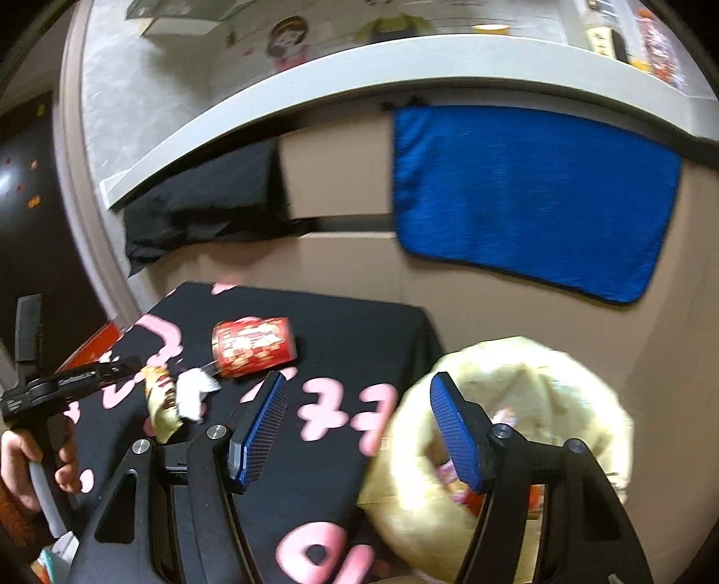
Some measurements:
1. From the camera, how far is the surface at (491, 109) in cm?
The camera's distance to the surface at (491, 109) comes out to 20.9 centimeters.
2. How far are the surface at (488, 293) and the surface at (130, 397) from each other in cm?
The estimated distance from the surface at (130, 397) to the surface at (488, 293) is 54.0 centimeters.
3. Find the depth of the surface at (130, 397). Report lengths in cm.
The estimated depth of the surface at (130, 397) from the camera is 29.9 centimeters.
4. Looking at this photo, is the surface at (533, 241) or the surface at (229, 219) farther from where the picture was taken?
Between the surface at (533, 241) and the surface at (229, 219), the more distant from the lens is the surface at (229, 219).
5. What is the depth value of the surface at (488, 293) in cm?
The depth of the surface at (488, 293) is 33.0 centimeters.
